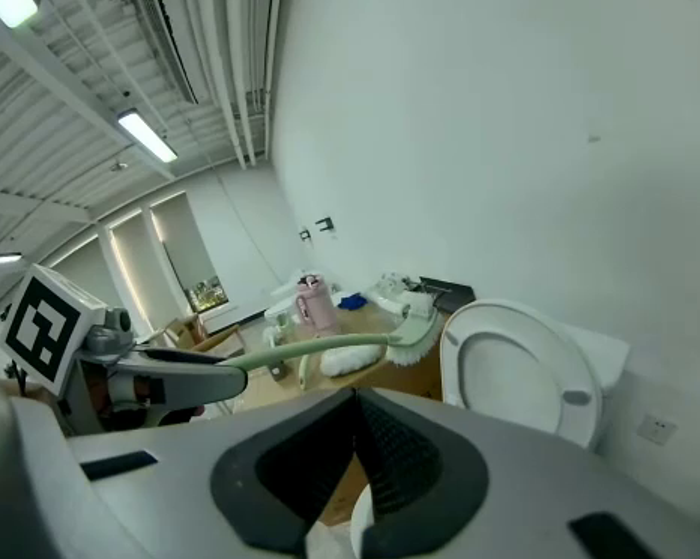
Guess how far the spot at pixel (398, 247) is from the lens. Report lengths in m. 1.025 m
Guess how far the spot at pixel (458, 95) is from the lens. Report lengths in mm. 441 mm
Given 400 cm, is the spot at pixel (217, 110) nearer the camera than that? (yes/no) Yes
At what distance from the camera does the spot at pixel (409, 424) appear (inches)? 2.8 in
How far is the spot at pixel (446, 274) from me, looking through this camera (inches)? 30.8 in
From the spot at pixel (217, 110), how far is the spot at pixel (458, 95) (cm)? 314.9 cm
